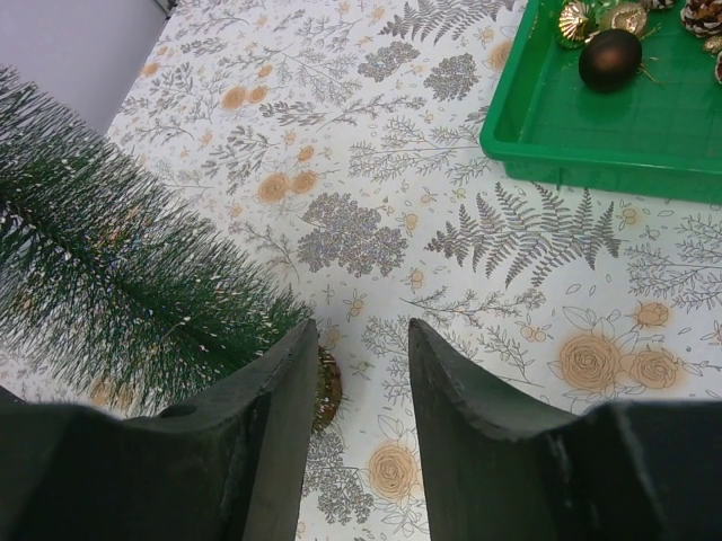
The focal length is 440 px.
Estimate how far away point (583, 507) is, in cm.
3.8
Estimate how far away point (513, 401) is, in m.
0.079
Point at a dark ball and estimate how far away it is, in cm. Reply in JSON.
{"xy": [610, 61], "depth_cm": 35.9}
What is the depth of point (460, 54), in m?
0.474
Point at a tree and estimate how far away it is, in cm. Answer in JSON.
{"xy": [126, 292], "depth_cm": 23.7}
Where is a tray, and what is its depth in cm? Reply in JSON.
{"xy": [648, 140], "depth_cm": 36.2}
